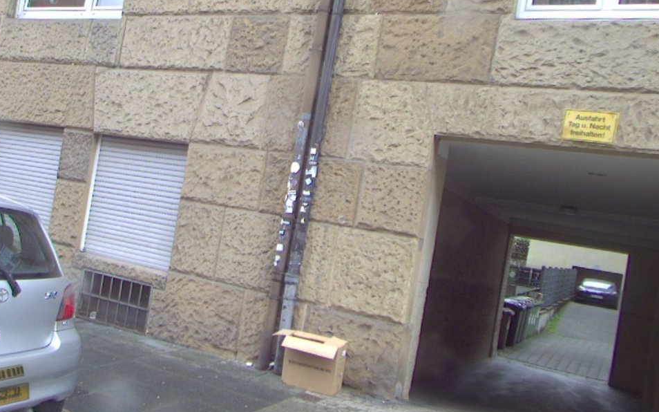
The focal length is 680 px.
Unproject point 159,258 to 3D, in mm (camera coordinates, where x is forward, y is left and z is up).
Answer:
(7548, 1924, -572)

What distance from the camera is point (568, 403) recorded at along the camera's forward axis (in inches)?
425

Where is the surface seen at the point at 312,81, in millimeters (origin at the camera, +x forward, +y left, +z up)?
(6791, 186, 1185)

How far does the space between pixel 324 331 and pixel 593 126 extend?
2.88 m

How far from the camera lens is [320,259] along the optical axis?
670cm

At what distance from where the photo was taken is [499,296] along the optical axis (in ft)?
49.4

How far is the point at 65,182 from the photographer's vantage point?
8.05 m

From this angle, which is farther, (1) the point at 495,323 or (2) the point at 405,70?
(1) the point at 495,323

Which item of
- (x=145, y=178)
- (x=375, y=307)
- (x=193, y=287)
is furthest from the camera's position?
(x=145, y=178)

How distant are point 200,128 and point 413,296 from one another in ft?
9.35

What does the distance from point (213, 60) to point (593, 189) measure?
4680mm

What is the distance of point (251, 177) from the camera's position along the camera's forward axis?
7.03 metres

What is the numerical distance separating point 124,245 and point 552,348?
1355 cm

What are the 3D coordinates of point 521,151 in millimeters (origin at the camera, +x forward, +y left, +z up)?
(6758, -1762, 484)

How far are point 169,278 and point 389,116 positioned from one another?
288 cm

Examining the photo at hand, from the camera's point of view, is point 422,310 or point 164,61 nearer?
point 422,310

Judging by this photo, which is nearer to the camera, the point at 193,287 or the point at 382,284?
the point at 382,284

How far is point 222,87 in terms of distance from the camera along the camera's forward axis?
7310 millimetres

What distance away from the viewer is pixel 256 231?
6.98m

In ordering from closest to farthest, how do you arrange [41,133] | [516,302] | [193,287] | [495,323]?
[193,287] → [41,133] → [495,323] → [516,302]

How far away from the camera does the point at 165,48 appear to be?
765cm

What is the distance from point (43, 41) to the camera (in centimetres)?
838

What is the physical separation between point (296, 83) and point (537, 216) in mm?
7752
